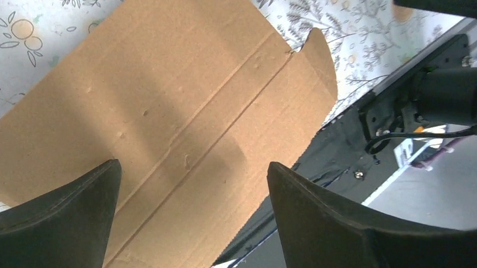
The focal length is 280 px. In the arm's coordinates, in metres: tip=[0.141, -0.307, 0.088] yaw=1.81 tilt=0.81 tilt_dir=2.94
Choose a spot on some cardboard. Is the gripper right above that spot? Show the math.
Cardboard: at (183, 94)
Where the gripper would land: (185, 160)
Gap right in the image ≈ 0.001 m
Gap up in the image ≈ 0.038 m
Image right, in the arm's axes = (cos(yaw), sin(yaw)) = (cos(1.81), sin(1.81)) = (-0.237, 0.972)
Image up, in the arm's axes = (-sin(yaw), cos(yaw)) = (-0.972, -0.237)
Move = gap right · image right + gap up · image up = 0.001 · (-0.237, 0.972) + 0.038 · (-0.972, -0.237) = (-0.037, -0.008) m
New position = tip + move = (0.141, -0.307) + (-0.037, -0.008) = (0.104, -0.315) m
Distance to move = √((-0.037)² + (-0.008)²) = 0.038 m
Lined up (within 0.02 m)? 0.038 ≥ 0.02, so no
